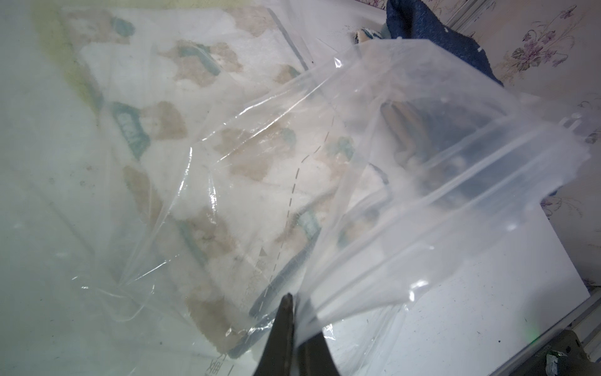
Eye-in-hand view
**What's the distance to pixel 124,158 from the camera position? Tell me briefly.**
Roughly 20.4 cm from the viewpoint.

**What's the distance to pixel 428,334 from the camera position? Tell me briefly.**
Roughly 27.0 cm from the viewpoint.

**What's the distance to pixel 146,171 from the camera position? Tell me briefly.**
Roughly 20.8 cm from the viewpoint.

**What's the distance to pixel 228,48 from the camera position? Tell me briefly.**
Roughly 29.1 cm from the viewpoint.

**What's the distance to pixel 69,334 from the camera position? Tell me briefly.**
Roughly 15.7 cm from the viewpoint.

**What's the distance to pixel 262,42 from the camera position? Tell me briefly.**
Roughly 31.8 cm from the viewpoint.

**Does pixel 283,172 fall at a range of less than 40 cm from the camera?**
Yes

